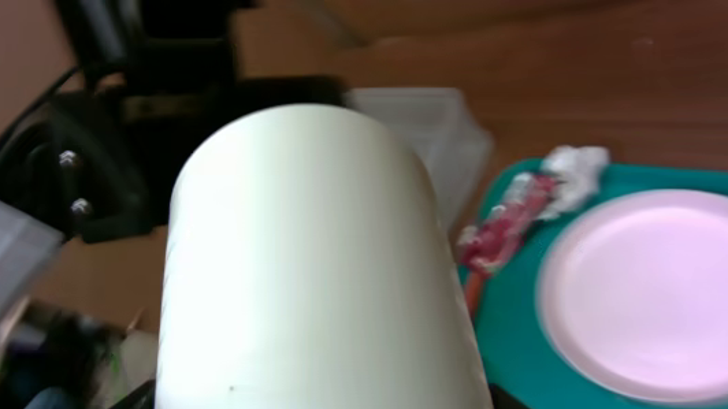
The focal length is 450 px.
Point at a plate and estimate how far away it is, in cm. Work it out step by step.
Pixel: (650, 281)
Endpoints: (649, 192), (649, 400)
Span in the image = 400 − 192 = 208 px
Physical span ≈ 18.6 cm
Depth = focal length × physical span ÷ span in the image = 450 × 18.6 ÷ 208 = 40.2 cm
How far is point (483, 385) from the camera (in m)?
0.084
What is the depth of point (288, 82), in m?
0.227
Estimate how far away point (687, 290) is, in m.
0.372
